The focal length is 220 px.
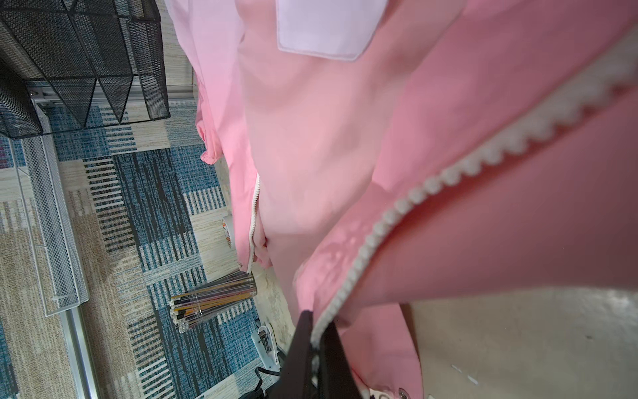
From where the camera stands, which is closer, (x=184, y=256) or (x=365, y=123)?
(x=365, y=123)

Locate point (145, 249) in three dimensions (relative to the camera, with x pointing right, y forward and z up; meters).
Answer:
(-0.473, 0.625, -0.136)

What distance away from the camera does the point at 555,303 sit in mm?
96

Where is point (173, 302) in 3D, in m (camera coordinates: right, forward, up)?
(-0.321, 0.509, -0.224)

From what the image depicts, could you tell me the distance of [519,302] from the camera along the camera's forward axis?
10.7 cm

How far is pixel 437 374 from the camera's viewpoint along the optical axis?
0.515ft

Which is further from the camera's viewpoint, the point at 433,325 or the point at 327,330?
the point at 433,325

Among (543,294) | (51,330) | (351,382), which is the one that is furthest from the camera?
(51,330)

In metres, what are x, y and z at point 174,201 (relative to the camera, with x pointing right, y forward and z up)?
(-0.424, 0.677, -0.013)

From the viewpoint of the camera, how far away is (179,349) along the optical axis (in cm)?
62.1

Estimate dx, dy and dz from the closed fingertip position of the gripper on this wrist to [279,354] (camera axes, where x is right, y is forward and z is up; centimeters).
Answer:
(-8.5, 44.1, -30.0)

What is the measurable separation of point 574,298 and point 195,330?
0.785 metres

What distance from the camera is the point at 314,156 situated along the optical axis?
0.529 feet

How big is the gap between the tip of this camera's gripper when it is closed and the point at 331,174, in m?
0.091

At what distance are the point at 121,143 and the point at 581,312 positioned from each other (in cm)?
87.9

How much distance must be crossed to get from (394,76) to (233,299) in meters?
0.600

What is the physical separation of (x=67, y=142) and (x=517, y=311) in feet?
2.969

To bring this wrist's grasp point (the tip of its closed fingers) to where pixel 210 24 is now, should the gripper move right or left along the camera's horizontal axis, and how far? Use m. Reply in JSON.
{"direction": "left", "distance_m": 0.114}

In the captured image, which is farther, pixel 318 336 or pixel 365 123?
pixel 365 123

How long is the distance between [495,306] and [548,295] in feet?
0.078

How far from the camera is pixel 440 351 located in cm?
15.1

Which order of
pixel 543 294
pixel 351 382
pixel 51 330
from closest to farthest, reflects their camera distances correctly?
pixel 351 382 < pixel 543 294 < pixel 51 330

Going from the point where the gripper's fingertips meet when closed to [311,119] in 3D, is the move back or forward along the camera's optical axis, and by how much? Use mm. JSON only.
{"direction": "forward", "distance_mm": 55}

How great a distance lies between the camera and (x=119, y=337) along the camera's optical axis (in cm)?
56.9

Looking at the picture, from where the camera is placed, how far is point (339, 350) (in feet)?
0.231

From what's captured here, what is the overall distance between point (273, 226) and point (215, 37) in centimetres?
21.4

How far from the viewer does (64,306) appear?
0.496 metres
